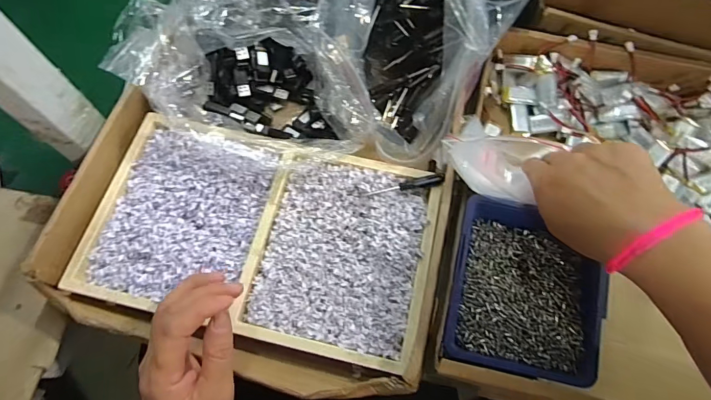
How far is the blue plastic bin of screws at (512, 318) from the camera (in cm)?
35.2
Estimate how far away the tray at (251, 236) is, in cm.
40.1
